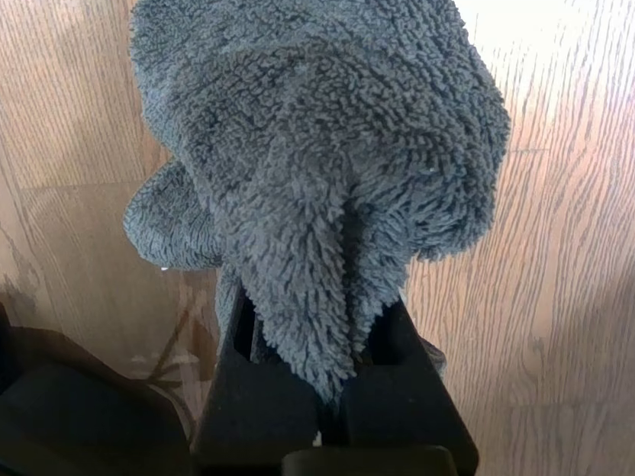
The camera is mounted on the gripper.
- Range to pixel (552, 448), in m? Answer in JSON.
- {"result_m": 0.650}
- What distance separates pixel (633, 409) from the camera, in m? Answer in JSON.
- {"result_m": 0.631}
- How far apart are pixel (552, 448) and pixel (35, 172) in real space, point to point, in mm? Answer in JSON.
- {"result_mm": 683}
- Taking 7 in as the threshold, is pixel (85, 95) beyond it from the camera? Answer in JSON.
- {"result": true}
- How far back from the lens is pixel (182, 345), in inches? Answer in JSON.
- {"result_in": 21.2}
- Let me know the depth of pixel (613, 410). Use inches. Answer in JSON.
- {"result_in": 24.7}
